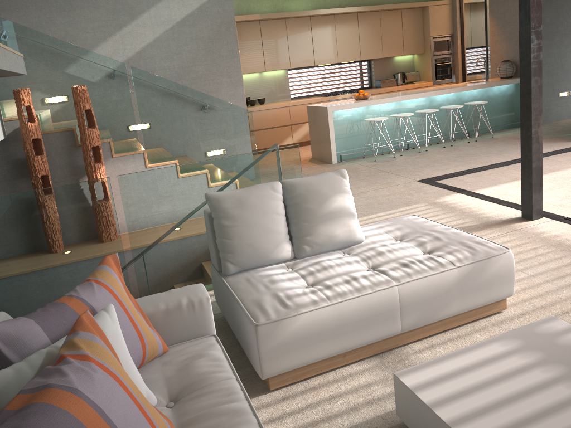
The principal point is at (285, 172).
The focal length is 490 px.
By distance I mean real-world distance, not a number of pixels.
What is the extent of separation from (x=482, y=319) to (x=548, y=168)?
3.98 metres

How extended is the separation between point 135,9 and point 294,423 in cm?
564

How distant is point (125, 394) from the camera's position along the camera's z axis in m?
1.41

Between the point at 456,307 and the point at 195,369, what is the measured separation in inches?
59.4

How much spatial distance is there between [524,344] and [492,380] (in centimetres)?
32

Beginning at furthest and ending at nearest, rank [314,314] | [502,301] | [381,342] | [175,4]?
[175,4] → [502,301] → [381,342] → [314,314]

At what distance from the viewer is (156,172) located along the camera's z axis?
11.2 ft

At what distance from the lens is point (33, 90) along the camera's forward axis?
493 cm

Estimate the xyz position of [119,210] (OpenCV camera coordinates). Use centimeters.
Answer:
(-179, 41, 533)

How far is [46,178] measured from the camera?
4915 millimetres

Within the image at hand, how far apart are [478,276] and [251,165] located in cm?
172

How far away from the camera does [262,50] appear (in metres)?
9.42

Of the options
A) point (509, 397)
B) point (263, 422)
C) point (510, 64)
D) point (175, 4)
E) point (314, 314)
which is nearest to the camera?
point (509, 397)

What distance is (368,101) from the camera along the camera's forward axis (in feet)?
25.6

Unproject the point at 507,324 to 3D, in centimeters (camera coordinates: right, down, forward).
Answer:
(126, 86, 280)

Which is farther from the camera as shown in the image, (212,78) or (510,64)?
(510,64)

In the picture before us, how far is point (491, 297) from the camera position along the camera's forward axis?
9.23ft

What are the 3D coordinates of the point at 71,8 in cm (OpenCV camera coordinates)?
(-266, -204, 612)

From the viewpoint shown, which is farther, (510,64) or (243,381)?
(510,64)

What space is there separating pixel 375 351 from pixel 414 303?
33 cm

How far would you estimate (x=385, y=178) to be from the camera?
645cm

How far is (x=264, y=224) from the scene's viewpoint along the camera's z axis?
9.70ft

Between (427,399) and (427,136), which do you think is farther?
(427,136)
